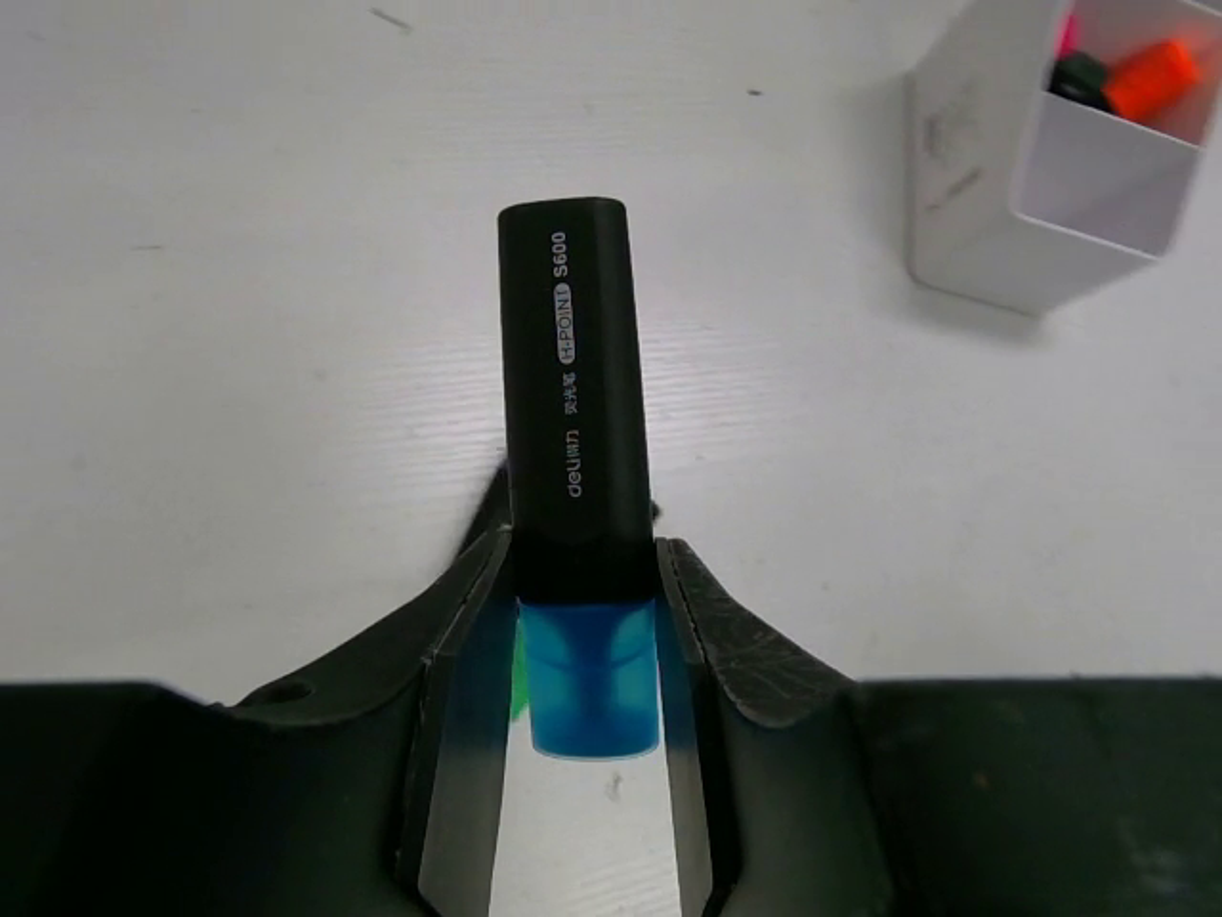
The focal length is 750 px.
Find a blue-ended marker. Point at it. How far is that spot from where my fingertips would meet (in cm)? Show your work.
Where the fingertips would meet: at (586, 550), depth ≈ 14.9 cm
Blue-ended marker: at (575, 405), depth ≈ 13.5 cm
Ahead = object depth − fingertip depth = 13.5 − 14.9 = -1.4 cm
Right of the fingertips ≈ -0.1 cm
Down from the fingertips ≈ -2.8 cm
Total distance = √(ahead² + right² + down²) = √((-1.4)² + (-0.1)² + (-2.8)²) = 3.1 cm
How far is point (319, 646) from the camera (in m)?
0.275
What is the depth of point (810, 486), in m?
0.350
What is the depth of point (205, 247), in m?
0.296
